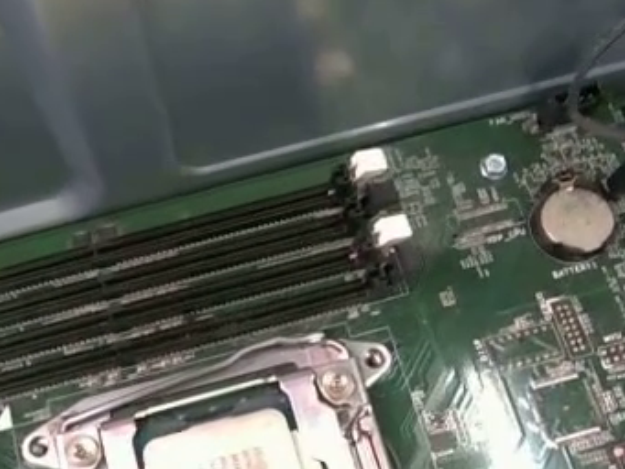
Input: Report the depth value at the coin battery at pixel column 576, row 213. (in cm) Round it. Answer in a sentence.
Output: The distance from the camera to the coin battery at pixel column 576, row 213 is 22 cm.
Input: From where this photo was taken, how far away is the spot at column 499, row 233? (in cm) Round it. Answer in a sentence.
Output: The range from the camera to the spot at column 499, row 233 is 22 cm.
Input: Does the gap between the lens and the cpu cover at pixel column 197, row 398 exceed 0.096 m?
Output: Yes
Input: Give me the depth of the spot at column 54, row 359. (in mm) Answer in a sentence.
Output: Measured from the camera, the spot at column 54, row 359 is 191 mm away.
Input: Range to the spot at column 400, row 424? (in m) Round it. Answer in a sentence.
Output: The spot at column 400, row 424 lies at roughly 0.19 m from the camera.
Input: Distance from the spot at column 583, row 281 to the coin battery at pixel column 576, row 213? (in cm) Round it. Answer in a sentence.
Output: The estimated distance from the spot at column 583, row 281 to the coin battery at pixel column 576, row 213 is 2 cm.
